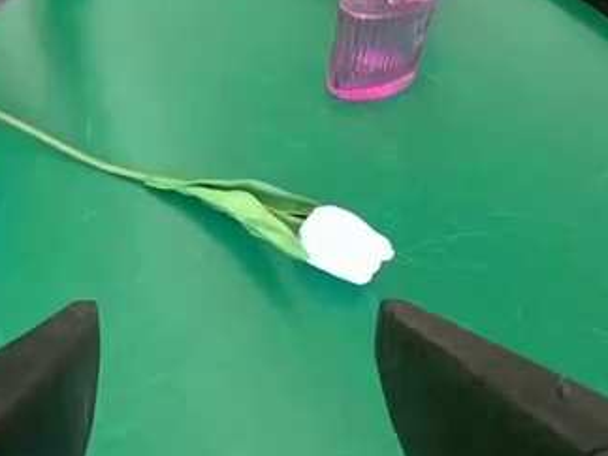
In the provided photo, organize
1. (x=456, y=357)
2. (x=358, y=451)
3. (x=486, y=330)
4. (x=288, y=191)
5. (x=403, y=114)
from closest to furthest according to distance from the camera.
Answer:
(x=456, y=357) → (x=358, y=451) → (x=486, y=330) → (x=288, y=191) → (x=403, y=114)

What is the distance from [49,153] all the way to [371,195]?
0.212 metres

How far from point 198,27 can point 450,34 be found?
199mm

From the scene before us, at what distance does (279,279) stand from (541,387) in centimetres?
26.6

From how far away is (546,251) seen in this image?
374mm

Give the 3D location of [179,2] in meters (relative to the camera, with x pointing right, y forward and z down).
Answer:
(-0.107, 0.516, -0.194)

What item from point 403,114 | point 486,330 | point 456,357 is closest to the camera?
point 456,357

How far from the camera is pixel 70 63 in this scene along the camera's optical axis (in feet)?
1.485

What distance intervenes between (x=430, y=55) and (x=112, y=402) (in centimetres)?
34.8

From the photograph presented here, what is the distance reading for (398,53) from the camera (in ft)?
1.391

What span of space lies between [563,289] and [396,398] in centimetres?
28.3

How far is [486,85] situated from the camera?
46.9 cm

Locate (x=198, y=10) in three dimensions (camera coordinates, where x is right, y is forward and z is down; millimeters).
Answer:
(-89, 509, -184)

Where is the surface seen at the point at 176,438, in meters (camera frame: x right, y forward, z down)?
(-0.060, 0.281, 0.098)

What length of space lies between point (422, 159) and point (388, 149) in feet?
0.072

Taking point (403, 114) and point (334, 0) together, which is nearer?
point (403, 114)

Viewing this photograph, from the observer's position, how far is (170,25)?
49.2cm

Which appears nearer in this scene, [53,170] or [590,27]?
[53,170]

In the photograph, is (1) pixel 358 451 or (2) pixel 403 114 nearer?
(1) pixel 358 451

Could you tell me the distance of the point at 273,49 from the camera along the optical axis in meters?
0.480

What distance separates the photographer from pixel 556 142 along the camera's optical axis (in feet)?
1.428

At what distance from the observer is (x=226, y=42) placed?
0.481m

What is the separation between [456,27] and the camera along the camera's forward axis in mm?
516
